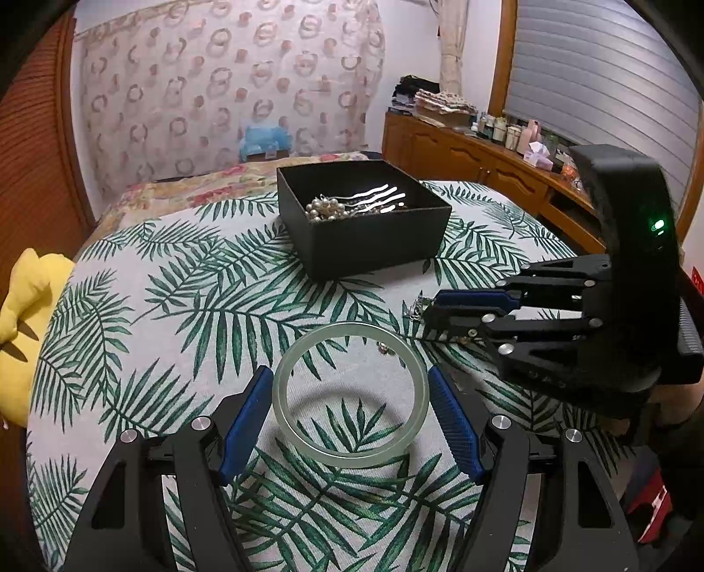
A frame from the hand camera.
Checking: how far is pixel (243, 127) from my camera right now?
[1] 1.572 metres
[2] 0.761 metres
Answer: [1]
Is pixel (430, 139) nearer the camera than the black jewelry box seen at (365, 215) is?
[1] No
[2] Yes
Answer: [1]
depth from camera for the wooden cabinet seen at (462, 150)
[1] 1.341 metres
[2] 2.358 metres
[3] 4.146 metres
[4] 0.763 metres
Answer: [1]
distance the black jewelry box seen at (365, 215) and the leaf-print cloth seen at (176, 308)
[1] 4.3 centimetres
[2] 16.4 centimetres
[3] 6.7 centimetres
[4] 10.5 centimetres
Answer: [2]
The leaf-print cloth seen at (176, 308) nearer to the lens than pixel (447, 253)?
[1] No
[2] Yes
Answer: [2]
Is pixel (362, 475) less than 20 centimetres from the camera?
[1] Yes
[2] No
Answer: [1]
